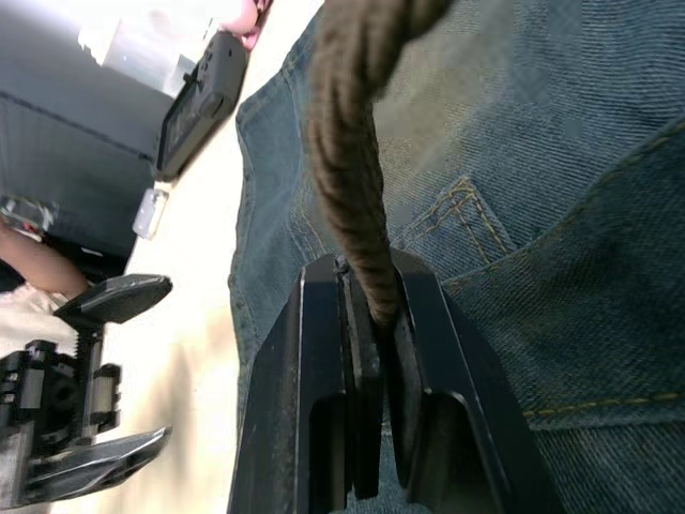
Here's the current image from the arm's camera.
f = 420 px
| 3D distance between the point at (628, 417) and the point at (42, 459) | 25.9 cm |
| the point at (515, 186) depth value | 12.6 cm |
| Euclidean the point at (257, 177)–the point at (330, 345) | 28.9 cm |
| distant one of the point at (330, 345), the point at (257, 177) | the point at (257, 177) |
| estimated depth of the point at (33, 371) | 22.2 cm |
